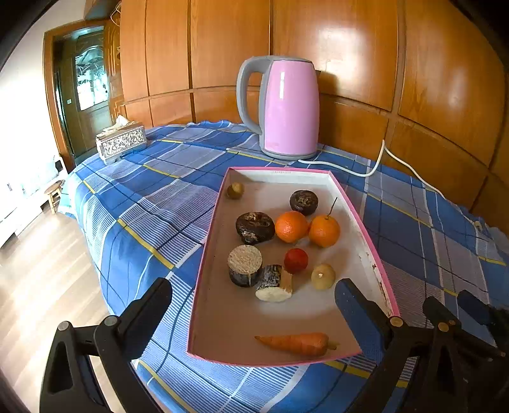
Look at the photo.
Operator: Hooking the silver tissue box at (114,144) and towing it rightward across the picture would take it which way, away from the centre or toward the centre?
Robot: toward the centre
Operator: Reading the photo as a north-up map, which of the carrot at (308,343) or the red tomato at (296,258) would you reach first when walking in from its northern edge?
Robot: the red tomato
